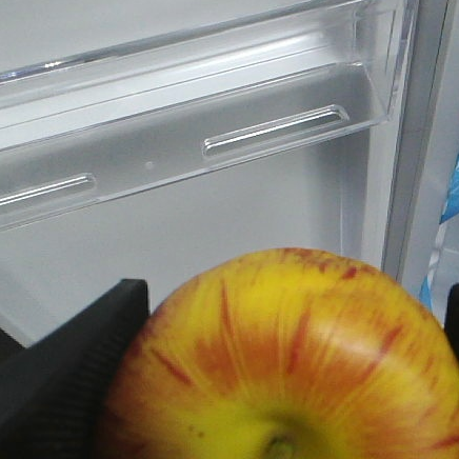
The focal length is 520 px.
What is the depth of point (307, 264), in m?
0.099
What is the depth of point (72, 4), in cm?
27.1
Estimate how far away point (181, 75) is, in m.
0.290
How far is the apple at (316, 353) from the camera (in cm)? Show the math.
Actual span ≈ 6.0 cm
Edge pixels: (127, 353), (453, 353)
Span in pixels = 453 - 127 = 326 px
Depth = focal length × actual span / span in pixels = 520 × 6.0 / 326 = 9.6 cm
